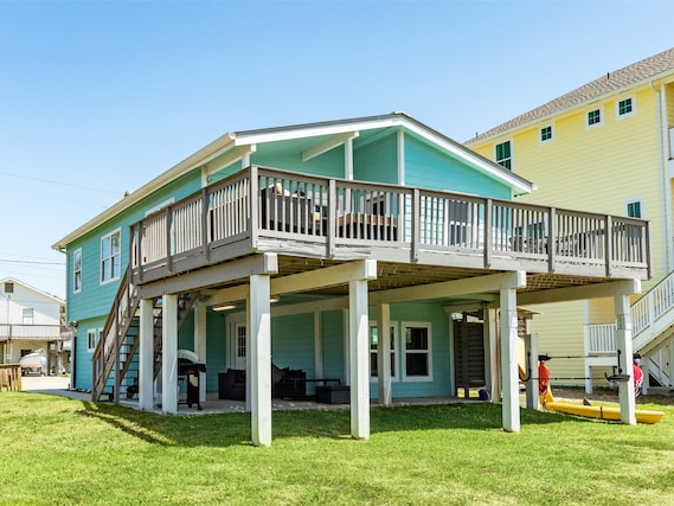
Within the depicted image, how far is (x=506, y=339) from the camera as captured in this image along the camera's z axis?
42.5ft

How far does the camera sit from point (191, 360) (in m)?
16.3

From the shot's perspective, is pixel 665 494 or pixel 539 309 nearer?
pixel 665 494

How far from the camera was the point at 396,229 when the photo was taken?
12.9m

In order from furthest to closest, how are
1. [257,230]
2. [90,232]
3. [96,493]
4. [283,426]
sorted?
[90,232], [283,426], [257,230], [96,493]

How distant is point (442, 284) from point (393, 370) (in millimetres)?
5465

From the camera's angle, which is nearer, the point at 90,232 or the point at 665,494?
the point at 665,494

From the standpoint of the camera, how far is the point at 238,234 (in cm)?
1123

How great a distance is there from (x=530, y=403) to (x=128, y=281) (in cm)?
914

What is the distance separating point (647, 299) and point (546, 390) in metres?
5.34

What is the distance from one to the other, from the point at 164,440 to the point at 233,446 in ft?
4.14

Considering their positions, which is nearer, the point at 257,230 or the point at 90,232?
the point at 257,230

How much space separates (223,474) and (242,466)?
52cm

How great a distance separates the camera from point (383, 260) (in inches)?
459

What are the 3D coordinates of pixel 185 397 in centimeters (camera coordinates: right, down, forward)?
(-370, 353, 1857)

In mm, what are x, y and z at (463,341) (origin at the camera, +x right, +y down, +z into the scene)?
(3380, 2369, 20171)

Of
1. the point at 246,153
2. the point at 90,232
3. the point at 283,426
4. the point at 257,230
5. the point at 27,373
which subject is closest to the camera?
the point at 257,230

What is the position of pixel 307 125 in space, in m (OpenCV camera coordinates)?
(-0.60, -2.60, 15.40)

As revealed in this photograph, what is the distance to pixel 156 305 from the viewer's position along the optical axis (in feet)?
59.0

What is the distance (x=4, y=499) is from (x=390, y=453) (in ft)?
16.1

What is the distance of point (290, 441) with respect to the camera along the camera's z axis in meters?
11.2

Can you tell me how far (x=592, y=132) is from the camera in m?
24.9

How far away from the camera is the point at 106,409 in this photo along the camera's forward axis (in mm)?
15690
